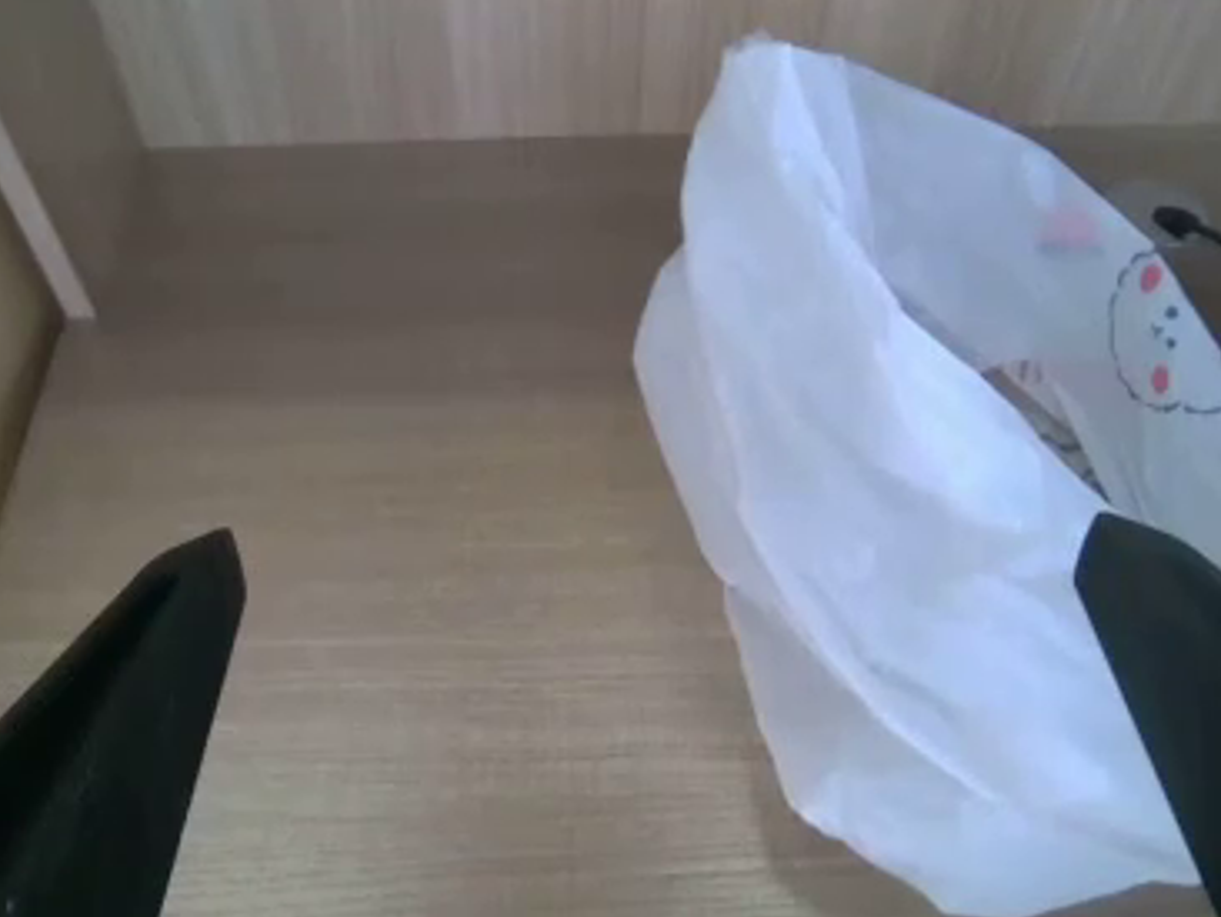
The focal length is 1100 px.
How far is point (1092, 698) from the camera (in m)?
0.347
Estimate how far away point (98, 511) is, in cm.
48.6
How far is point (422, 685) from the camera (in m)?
0.439
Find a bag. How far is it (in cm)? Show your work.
Location: (922, 558)
Opposite edges: (837, 59), (1133, 888)
Apparent size = √((1133 - 837)² + (888 - 59)²) = 880 px
Real size ≈ 31.0 cm
Distance = focal length × real size / apparent size = 1100 × 31.0 / 880 = 38.8 cm
